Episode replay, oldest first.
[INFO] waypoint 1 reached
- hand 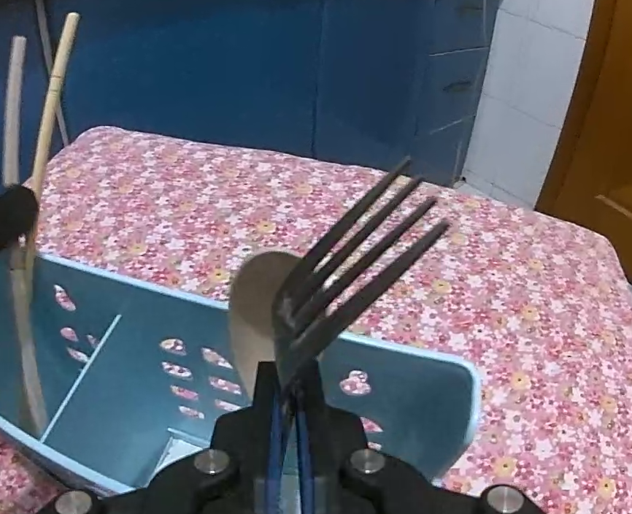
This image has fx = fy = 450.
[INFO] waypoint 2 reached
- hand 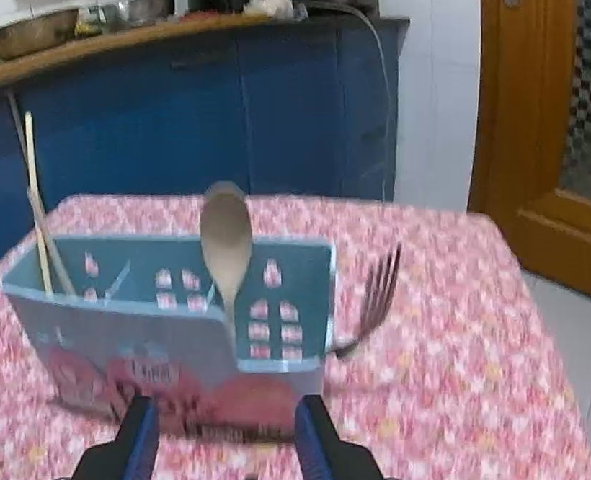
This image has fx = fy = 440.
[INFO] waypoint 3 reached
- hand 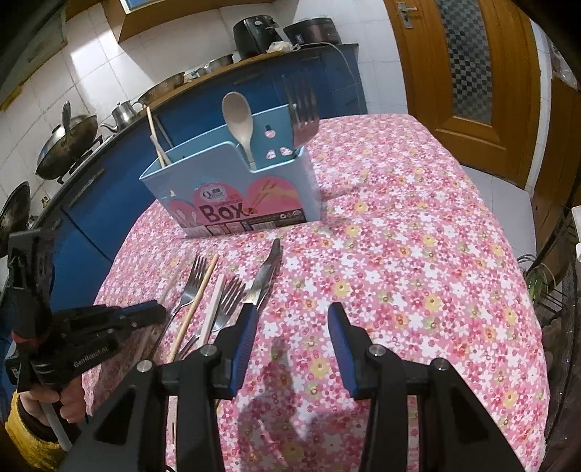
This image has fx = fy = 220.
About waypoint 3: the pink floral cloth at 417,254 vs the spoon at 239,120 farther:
The spoon.
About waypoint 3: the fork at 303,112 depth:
13 centimeters.
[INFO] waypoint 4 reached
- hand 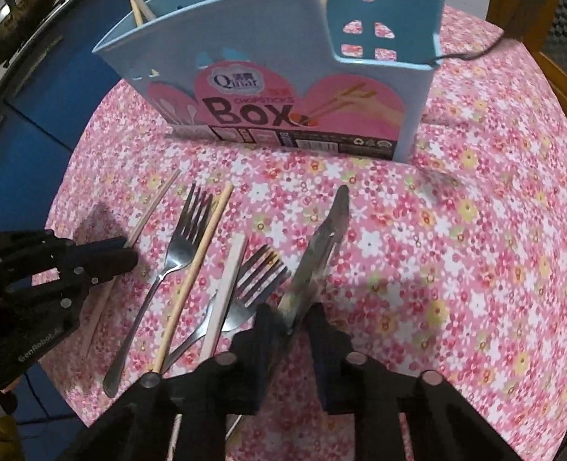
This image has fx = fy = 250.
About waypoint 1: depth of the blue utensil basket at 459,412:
13 centimeters.
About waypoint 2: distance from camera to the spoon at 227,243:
24 centimeters.
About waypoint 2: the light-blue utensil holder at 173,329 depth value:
20 centimeters.
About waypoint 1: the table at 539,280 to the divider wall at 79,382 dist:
32 centimeters.
